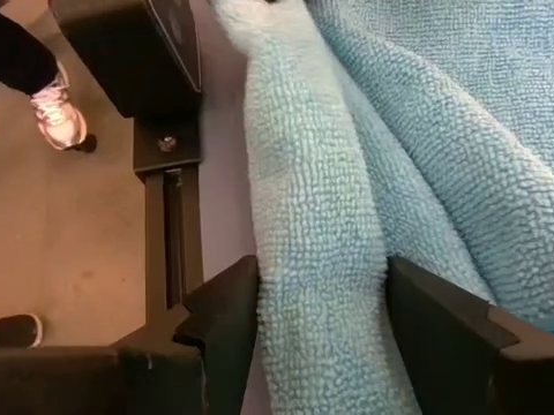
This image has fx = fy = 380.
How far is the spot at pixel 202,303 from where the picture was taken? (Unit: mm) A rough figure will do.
The depth is 73 mm.
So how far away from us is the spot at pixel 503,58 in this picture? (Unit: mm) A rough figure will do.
153 mm from the camera.
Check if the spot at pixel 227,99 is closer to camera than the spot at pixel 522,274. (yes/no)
no
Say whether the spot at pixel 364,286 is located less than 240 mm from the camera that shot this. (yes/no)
yes
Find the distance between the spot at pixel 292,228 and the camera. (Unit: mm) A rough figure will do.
98 mm or so.
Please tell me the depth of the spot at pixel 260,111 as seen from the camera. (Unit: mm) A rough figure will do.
114 mm or so.
